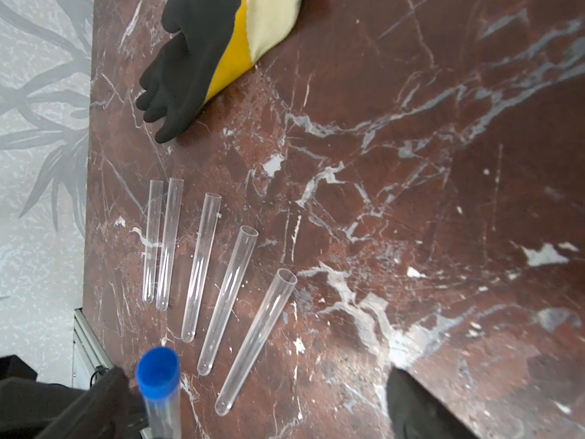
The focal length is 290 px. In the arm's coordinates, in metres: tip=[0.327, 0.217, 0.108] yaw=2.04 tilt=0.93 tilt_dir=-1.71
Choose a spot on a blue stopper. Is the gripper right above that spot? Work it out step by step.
Blue stopper: at (158, 368)
Spot straight below the gripper: (390, 314)
Error right in the image ~ -0.035 m
Error up in the image ~ -0.003 m
Image right, in the arm's axes = (cos(yaw), sin(yaw)) = (cos(2.04), sin(2.04)) = (-0.452, 0.892)
Image up, in the arm's axes = (-sin(yaw), cos(yaw)) = (-0.892, -0.452)
Move = error right * image right + error up * image up = -0.035 * (-0.452, 0.892) + (-0.003) * (-0.892, -0.452) = (0.018, -0.030) m
Target = tip + move = (0.327, 0.217) + (0.018, -0.030) = (0.345, 0.187) m
Distance to move = sqrt(0.018**2 + (-0.030)**2) = 0.035 m
Lined up (within 0.02 m)? 0.035 >= 0.02, so no
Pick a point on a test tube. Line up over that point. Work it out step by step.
Test tube: at (283, 284)
Spot straight below the gripper: (390, 314)
Error right in the image ~ -0.078 m
Error up in the image ~ 0.004 m
Image right, in the arm's axes = (cos(yaw), sin(yaw)) = (cos(2.04), sin(2.04)) = (-0.452, 0.892)
Image up, in the arm's axes = (-sin(yaw), cos(yaw)) = (-0.892, -0.452)
Move = error right * image right + error up * image up = -0.078 * (-0.452, 0.892) + 0.004 * (-0.892, -0.452) = (0.032, -0.071) m
Target = tip + move = (0.327, 0.217) + (0.032, -0.071) = (0.359, 0.146) m
Distance to move = sqrt(0.032**2 + (-0.071)**2) = 0.078 m
Lined up before moving (within 0.02 m)? 0.078 >= 0.02, so no
